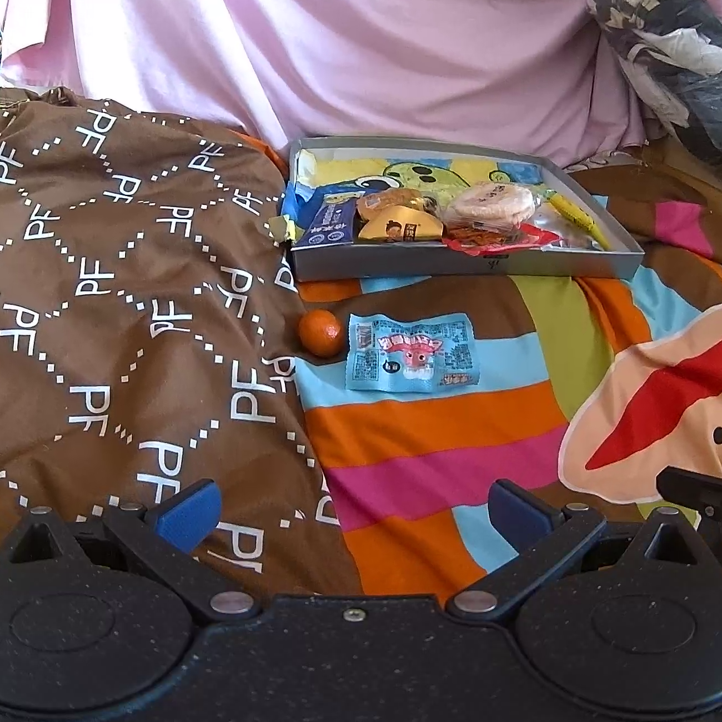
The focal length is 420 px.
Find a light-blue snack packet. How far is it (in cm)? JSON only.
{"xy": [411, 353], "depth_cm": 27.9}
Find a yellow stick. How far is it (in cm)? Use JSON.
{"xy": [575, 217], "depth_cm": 32.6}
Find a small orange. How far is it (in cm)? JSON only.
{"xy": [321, 332], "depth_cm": 29.6}
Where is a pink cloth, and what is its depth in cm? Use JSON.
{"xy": [350, 67], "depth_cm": 41.2}
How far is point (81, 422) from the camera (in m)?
0.198
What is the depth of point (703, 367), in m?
0.283
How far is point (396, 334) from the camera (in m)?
0.294
